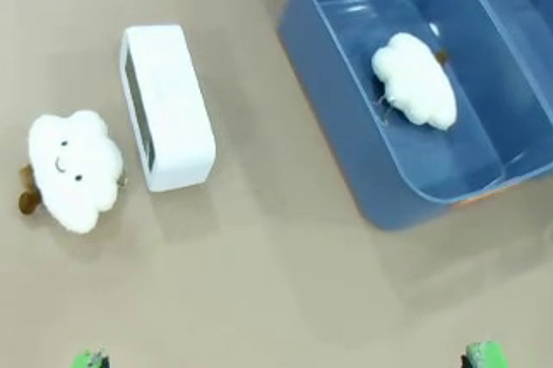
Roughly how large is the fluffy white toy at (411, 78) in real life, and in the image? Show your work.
Physical span ≈ 10.4 cm
Opposite edges: (381, 48), (455, 122)
Span in the image = √((455 − 381)² + (122 − 48)²) = 105 px
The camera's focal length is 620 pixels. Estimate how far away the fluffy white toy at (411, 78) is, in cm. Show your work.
Distance = focal length × physical span / span in the image = 620 × 10.4 / 105 = 61.4 cm
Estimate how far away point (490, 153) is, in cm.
64.5
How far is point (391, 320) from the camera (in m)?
0.54
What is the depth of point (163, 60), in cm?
48.9
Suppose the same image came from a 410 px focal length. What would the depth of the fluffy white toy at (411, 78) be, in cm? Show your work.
Distance = focal length × physical span / span in the image = 410 × 10.4 / 105 = 40.6 cm
